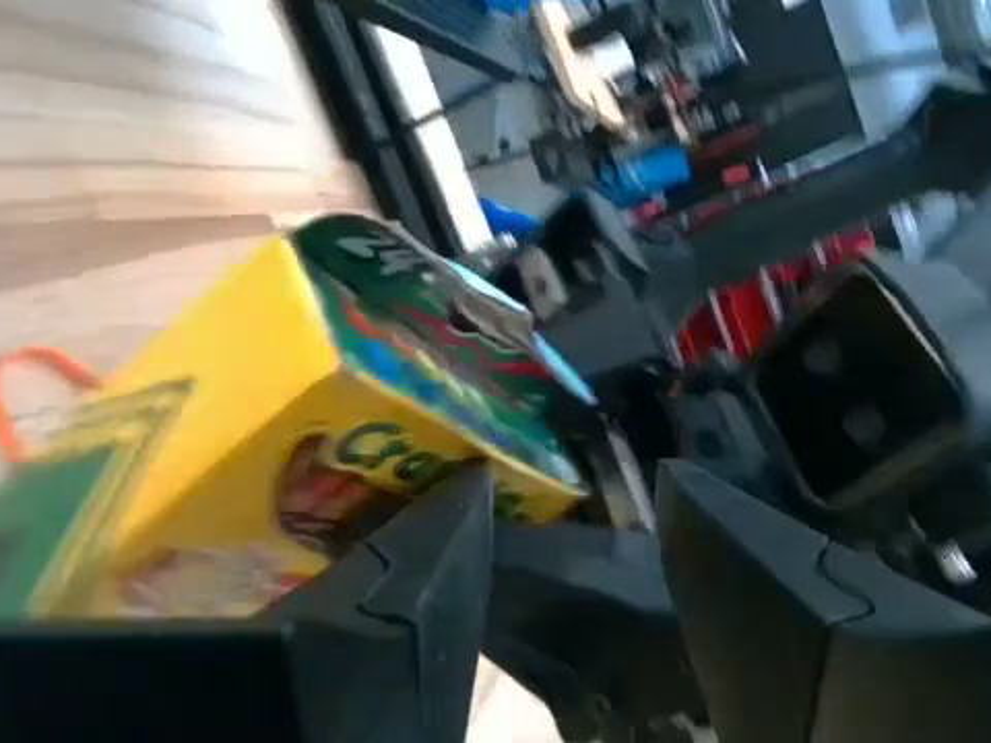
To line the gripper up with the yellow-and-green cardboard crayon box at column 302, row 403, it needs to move 0.036 m to the left.
